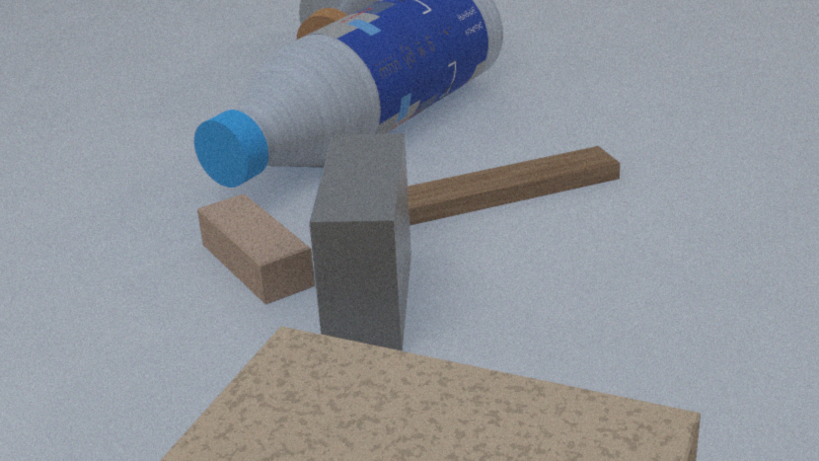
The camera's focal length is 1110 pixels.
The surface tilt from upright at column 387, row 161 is 90°.
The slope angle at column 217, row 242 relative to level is 90°.
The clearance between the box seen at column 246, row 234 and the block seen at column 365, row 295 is 0.8cm.
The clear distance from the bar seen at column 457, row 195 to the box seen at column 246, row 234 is 3.2cm.
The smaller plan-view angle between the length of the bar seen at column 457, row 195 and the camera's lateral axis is 20°.
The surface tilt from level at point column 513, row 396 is 0°.
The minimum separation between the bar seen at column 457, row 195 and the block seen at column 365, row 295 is 1.4cm.
